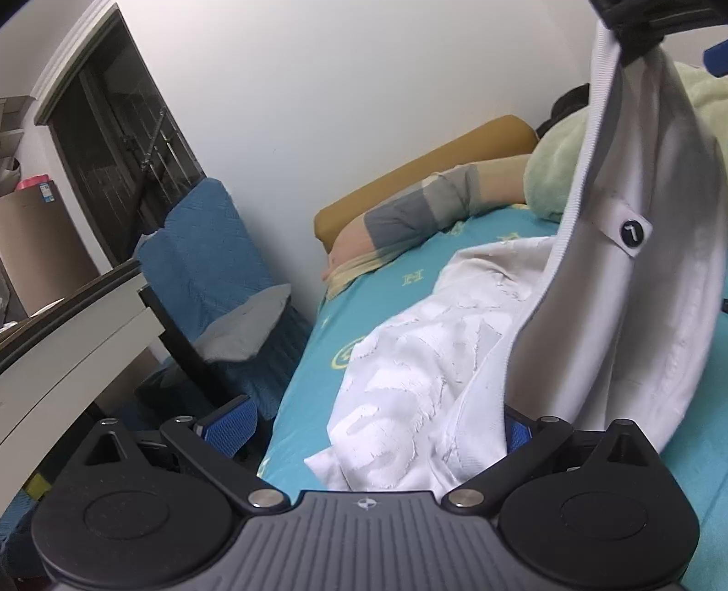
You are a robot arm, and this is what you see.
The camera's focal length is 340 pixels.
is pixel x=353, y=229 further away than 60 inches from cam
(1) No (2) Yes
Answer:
(1) No
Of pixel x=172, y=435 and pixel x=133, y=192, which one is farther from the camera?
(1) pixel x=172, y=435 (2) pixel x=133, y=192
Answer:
(2) pixel x=133, y=192
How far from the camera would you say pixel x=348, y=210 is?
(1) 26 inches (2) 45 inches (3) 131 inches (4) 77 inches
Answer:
(2) 45 inches
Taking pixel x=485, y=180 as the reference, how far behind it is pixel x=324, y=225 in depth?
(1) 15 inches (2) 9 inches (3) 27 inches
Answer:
(1) 15 inches
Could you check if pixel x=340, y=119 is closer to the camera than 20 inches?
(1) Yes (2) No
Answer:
(2) No
